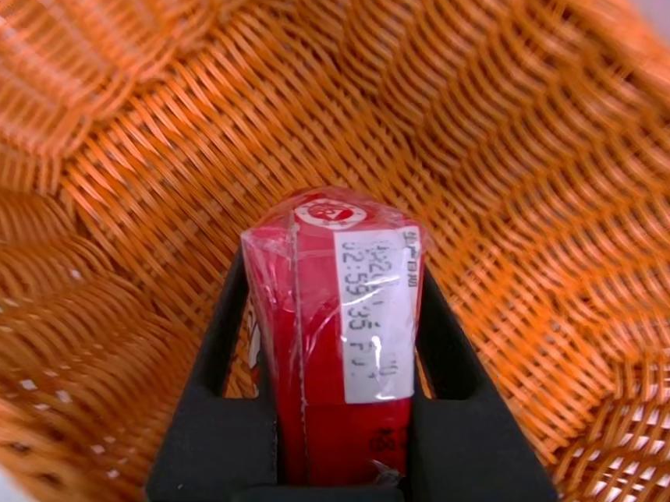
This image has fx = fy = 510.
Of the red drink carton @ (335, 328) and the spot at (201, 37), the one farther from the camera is the spot at (201, 37).
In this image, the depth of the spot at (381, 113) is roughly 22.0 centimeters.
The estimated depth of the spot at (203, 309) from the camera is 19.3 centimeters.
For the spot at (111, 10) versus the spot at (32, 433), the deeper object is the spot at (111, 10).
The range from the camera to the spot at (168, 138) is 19.5 centimeters.
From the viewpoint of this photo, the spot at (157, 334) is 17.7 centimeters away.
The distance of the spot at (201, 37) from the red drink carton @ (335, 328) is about 17.2 centimeters.
